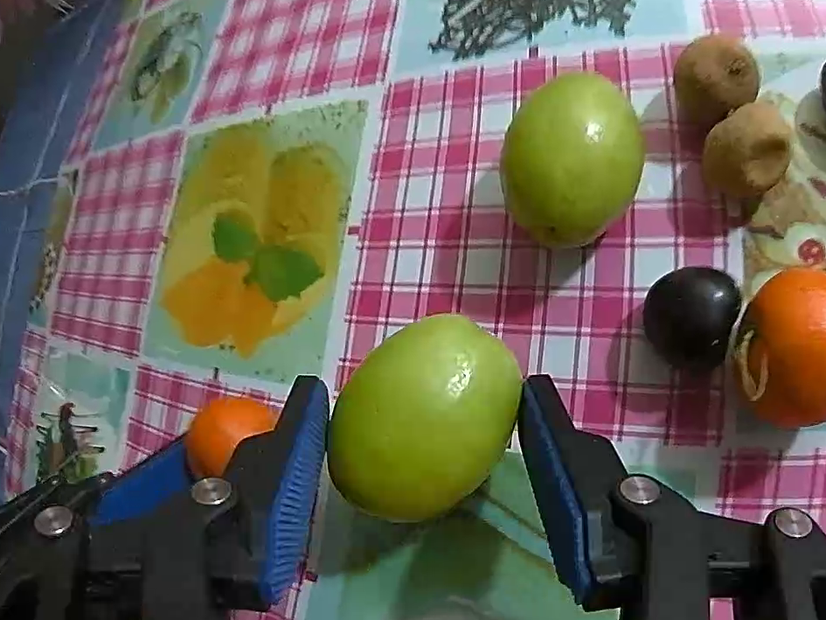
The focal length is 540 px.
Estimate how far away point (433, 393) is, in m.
0.104
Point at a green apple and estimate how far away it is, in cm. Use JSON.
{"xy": [422, 422], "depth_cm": 10.3}
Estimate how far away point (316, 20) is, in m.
0.239
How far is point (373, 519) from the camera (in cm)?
15.5
